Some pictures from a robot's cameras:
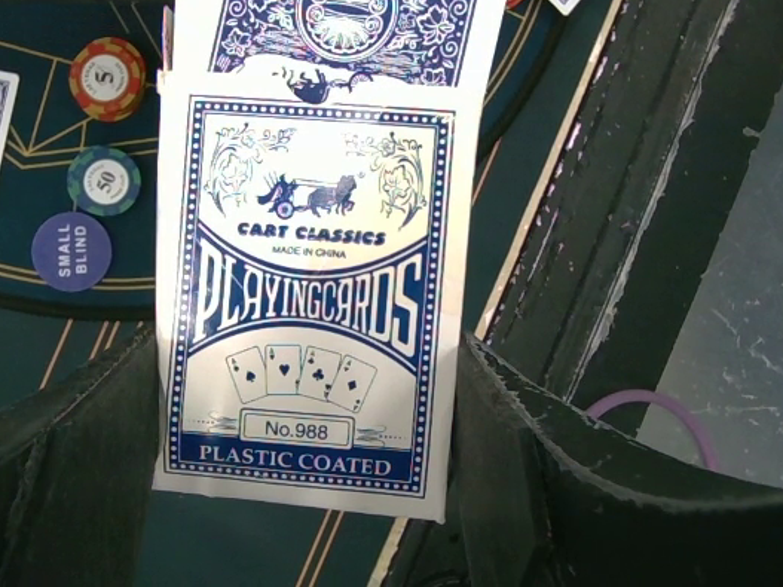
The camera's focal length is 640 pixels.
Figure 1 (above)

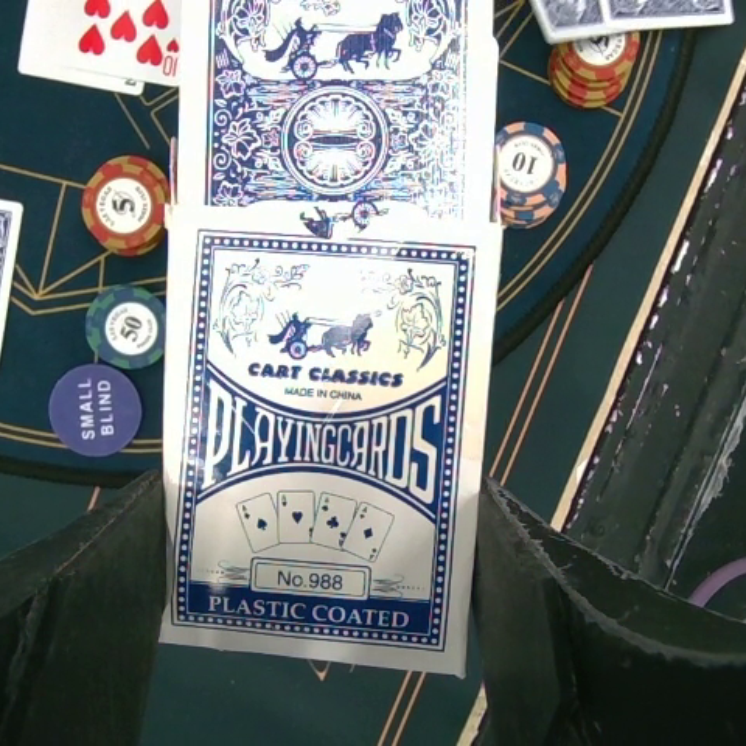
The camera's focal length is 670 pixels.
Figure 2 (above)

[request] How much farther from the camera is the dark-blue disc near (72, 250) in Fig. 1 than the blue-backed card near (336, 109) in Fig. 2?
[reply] 0.245 m
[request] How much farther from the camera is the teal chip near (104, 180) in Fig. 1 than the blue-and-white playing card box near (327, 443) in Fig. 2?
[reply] 0.246 m
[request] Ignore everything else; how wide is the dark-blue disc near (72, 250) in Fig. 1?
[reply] Roughly 0.048 m
